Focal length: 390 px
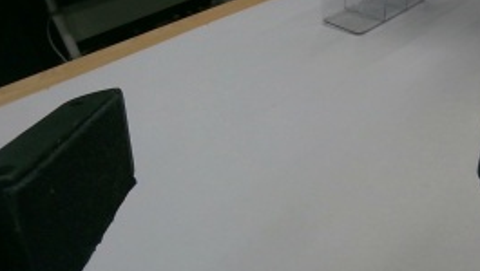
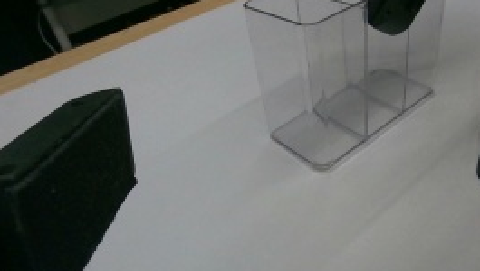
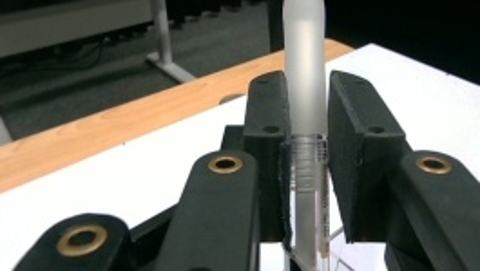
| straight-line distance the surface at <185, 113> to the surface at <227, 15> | 2.293 metres |
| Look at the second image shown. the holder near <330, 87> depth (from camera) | 0.220 metres |
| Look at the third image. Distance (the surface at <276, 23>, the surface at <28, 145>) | 1.240 metres |
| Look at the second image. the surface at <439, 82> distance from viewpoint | 0.305 metres |
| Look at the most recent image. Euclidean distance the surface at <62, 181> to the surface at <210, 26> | 2.209 metres |
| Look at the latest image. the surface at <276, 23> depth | 1.513 metres |
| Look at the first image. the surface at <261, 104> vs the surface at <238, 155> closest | the surface at <238, 155> |
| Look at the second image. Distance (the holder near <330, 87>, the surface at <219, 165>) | 0.098 metres |
